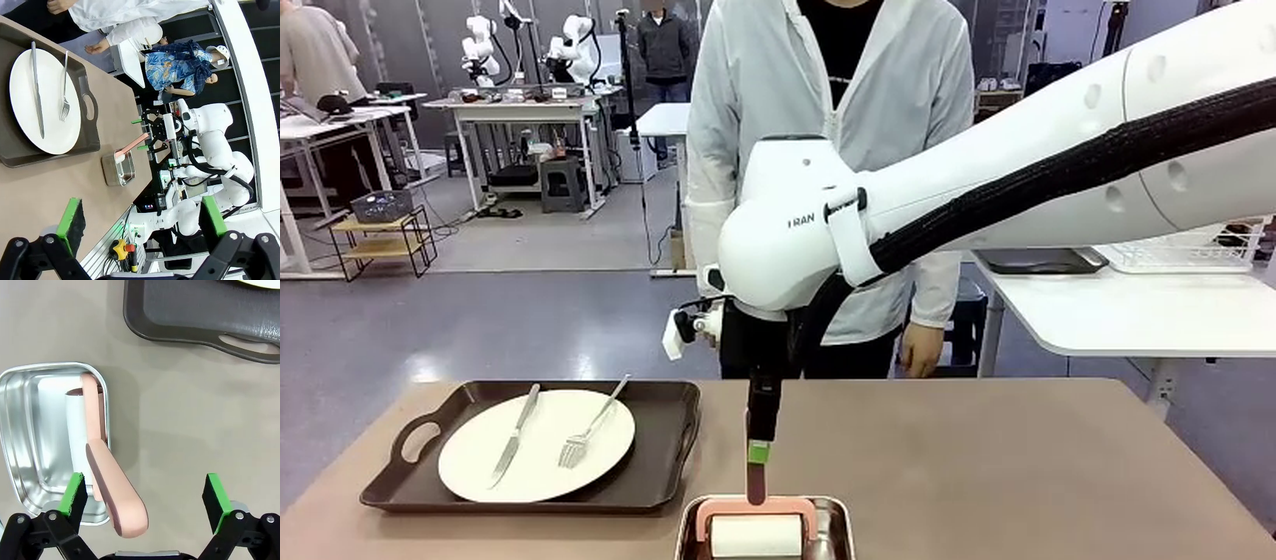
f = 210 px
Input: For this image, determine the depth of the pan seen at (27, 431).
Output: approximately 247 mm
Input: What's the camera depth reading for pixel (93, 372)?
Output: approximately 179 mm
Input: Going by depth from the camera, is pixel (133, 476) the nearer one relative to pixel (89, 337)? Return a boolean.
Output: false
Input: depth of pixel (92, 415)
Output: approximately 188 mm
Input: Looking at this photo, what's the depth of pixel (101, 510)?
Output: approximately 240 mm
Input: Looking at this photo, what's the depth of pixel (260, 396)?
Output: approximately 235 mm
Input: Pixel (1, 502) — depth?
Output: approximately 297 mm
